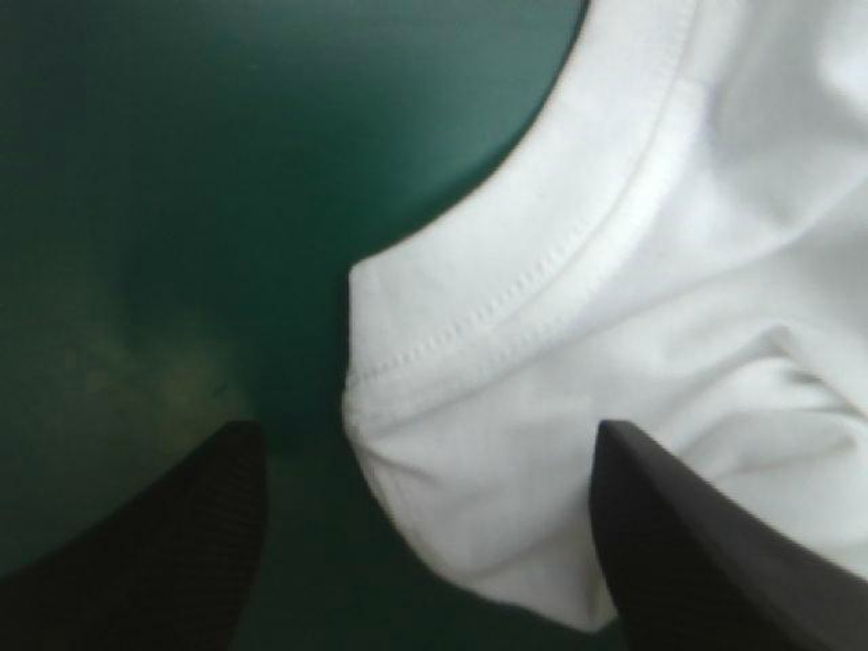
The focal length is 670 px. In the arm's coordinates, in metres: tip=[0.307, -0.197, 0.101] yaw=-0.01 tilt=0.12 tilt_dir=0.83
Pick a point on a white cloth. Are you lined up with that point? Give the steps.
White cloth: at (655, 267)
Where the gripper would land: (431, 438)
Gap right in the image ≈ 0.043 m
Gap up in the image ≈ 0.032 m
Image right, in the arm's axes = (cos(yaw), sin(yaw)) = (cos(-0.01), sin(-0.01)) = (1.000, -0.010)
Image up, in the arm's axes = (-sin(yaw), cos(yaw)) = (0.010, 1.000)
Move = gap right × image right + gap up × image up = 0.043 × (1.000, -0.010) + 0.032 × (0.010, 1.000) = (0.043, 0.032) m
Goal = tip + move = (0.307, -0.197) + (0.043, 0.032) = (0.350, -0.165) m
Distance to move = √(0.043² + 0.032²) = 0.054 m
Lined up (within 0.02 m)? 0.054 ≥ 0.02, so no
